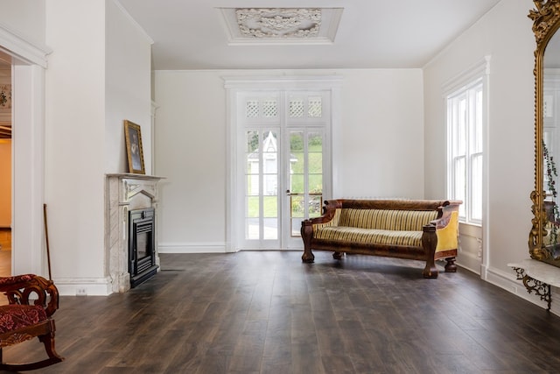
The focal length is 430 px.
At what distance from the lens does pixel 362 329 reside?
316cm

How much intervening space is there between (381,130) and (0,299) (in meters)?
5.73

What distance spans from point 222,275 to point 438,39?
4.19 metres

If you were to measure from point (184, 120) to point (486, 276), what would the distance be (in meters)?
5.01

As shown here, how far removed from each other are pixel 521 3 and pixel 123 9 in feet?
13.4

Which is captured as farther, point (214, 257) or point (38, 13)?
point (214, 257)

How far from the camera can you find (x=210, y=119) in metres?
7.20

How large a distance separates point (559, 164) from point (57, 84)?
15.1ft

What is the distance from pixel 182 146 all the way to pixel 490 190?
4665 mm

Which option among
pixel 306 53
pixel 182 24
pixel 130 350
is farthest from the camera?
pixel 306 53

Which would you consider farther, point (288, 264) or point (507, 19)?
point (288, 264)

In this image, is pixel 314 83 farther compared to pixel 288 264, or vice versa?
pixel 314 83

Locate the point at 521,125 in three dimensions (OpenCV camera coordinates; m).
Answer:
(2.33, -0.59, 4.19)

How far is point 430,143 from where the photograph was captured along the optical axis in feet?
22.7

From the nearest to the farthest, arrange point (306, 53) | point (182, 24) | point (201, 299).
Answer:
point (201, 299) < point (182, 24) < point (306, 53)

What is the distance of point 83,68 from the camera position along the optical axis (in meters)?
4.34

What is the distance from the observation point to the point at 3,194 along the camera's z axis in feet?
39.7

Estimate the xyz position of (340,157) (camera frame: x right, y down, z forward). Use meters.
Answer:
(1.01, -0.49, 7.20)

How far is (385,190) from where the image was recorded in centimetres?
722

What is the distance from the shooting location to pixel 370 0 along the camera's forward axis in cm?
462

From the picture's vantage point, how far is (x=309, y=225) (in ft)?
20.2

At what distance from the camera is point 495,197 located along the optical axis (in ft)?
15.4

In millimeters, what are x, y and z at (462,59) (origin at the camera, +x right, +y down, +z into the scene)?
(2362, -1654, 5617)
